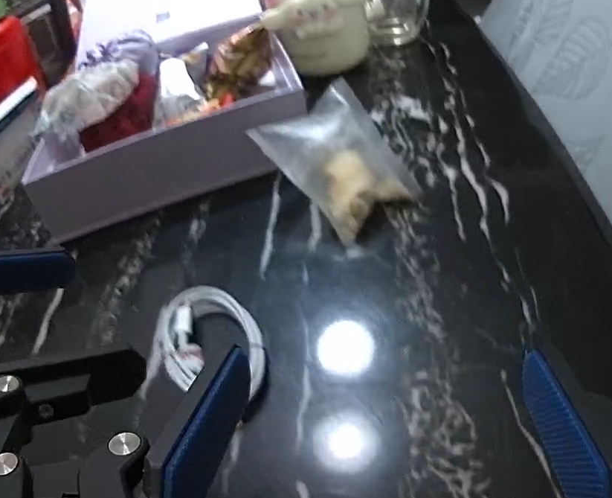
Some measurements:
What's the distance to the spot at column 67, row 332 from the camera position? [cm] Leave out the unit.
26.2

Guess how far the spot at column 474, row 82 is from the lens. [cm] Leave out the unit.
38.6

what depth is the spot at column 51, row 54 at
[cm] Leave out the unit.
51.8

How much distance separates the camera from the spot at column 611, row 420? [cm] Leave out the unit.
7.4

Compare the depth of the spot at column 418, row 281 and the spot at column 68, row 215; which is closer to the camera?
spot at column 418, row 281

